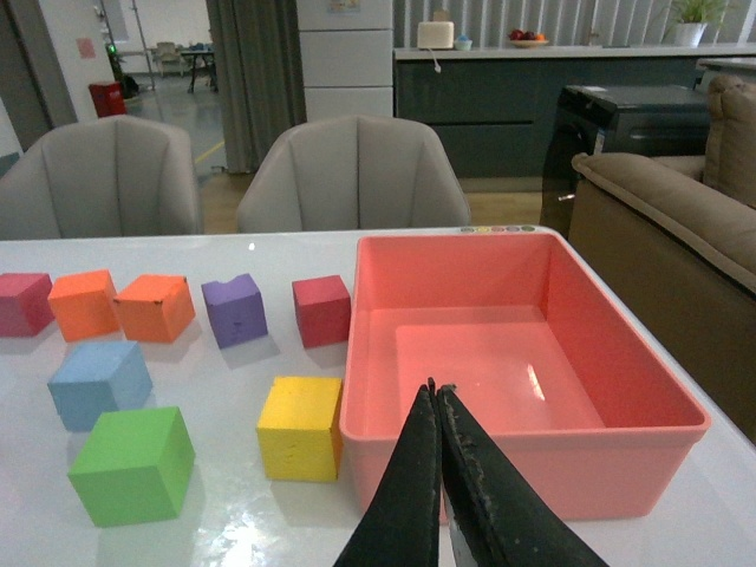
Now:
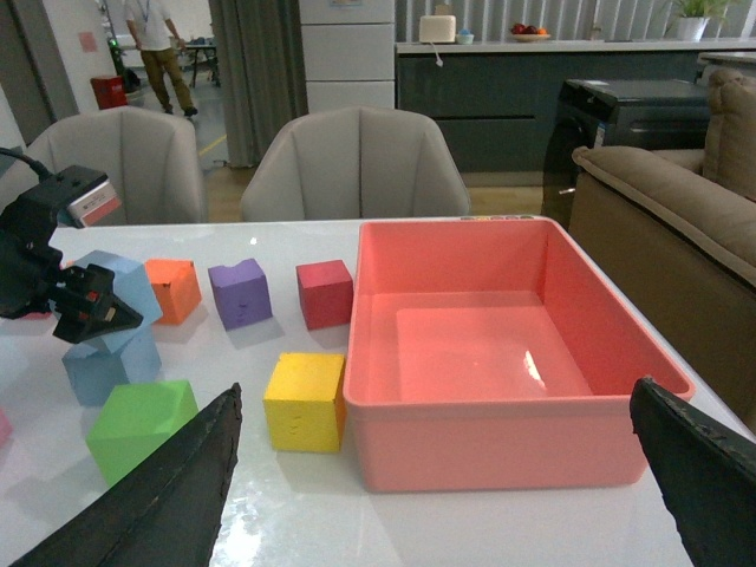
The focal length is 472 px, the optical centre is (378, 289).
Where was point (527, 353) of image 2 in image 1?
[531, 372]
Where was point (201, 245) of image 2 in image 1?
[195, 257]
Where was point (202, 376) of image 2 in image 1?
[194, 399]
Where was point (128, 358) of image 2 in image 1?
[116, 382]
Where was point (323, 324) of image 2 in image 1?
[319, 342]
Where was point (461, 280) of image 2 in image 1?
[461, 295]
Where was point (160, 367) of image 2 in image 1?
[151, 389]
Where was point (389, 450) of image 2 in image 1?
hidden
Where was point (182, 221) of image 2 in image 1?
[176, 232]
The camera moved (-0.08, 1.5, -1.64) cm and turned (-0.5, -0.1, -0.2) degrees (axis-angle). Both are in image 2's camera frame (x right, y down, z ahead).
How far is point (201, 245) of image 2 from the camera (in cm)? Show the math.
Same point in image 1: (195, 257)
Lens distortion: small
Corrected for the turn = (195, 257) rotated by (0.5, 0.1, 0.2) degrees = (196, 252)
Disparity in y = 252 - 245 = 7 px, too small to triangulate
Estimated depth ~ 81.3 cm
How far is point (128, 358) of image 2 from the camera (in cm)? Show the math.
Same point in image 1: (116, 382)
Lens distortion: small
Corrected for the turn = (116, 382) rotated by (0.5, 0.1, 0.2) degrees = (117, 377)
Disparity in y = 377 - 358 = 19 px
Pixels from centre = 377 - 289 = 88 px
Depth = (focal length * move down - pixels from centre * move ahead) / disparity = (472 * 1.5 - 88 * (-1.64)) / 19 = (708 - (-144.32)) / 19 = 852.32 / 19 = 44.9 cm
